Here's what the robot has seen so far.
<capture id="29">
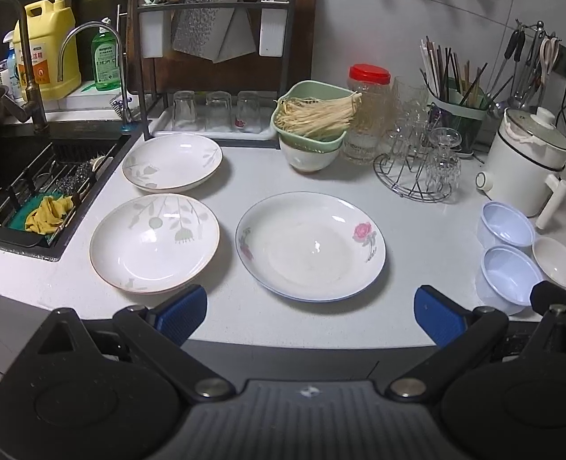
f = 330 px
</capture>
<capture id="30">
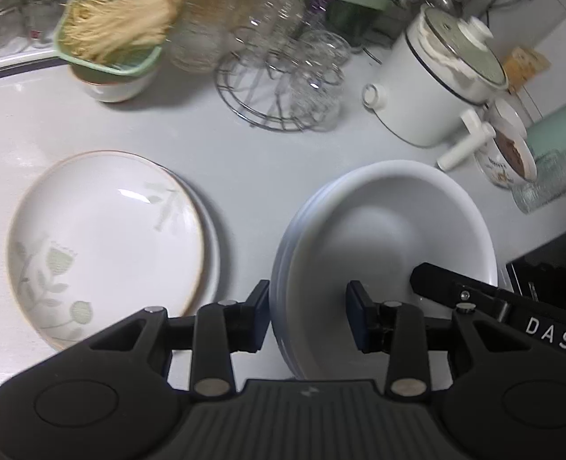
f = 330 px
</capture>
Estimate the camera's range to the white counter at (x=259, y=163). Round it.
16 inches.
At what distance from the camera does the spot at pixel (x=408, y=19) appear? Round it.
23 inches.
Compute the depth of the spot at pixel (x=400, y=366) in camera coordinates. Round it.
3 inches.
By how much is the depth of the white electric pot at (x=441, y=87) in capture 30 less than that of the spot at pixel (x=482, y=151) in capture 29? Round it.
15 inches.
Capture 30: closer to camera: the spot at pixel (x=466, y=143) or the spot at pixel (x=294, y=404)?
The spot at pixel (x=294, y=404).
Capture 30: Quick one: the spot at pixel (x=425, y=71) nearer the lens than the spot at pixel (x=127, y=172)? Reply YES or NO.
NO.
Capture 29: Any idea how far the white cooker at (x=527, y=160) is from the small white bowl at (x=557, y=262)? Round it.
8 inches.
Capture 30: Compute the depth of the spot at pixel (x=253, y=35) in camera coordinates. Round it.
15 inches.
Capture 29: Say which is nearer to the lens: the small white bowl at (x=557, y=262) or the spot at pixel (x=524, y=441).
The spot at pixel (x=524, y=441).
